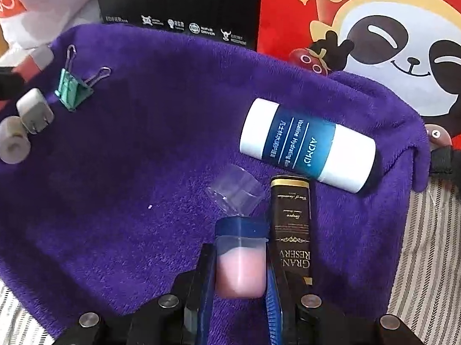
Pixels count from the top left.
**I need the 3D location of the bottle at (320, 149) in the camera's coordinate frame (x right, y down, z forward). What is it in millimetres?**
(43, -19, 132)

